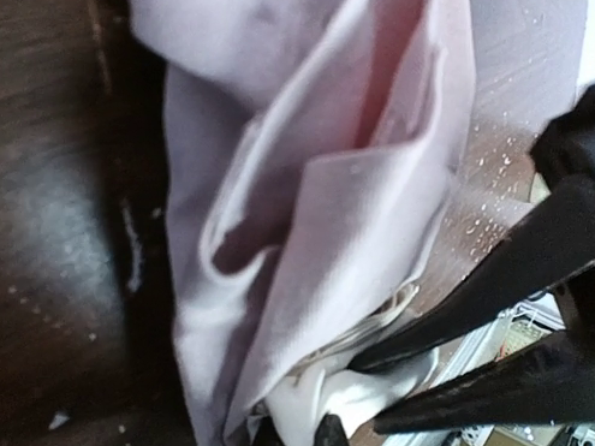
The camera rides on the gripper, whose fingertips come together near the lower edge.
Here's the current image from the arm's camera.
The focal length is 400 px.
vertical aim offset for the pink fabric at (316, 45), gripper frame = up: 3.4in
